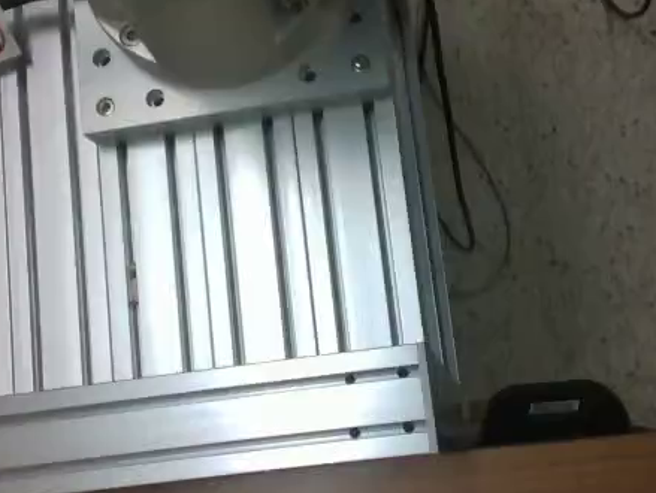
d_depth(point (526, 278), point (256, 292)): 28.4 inches
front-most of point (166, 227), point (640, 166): Point (166, 227)
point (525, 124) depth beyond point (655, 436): 29.9 inches
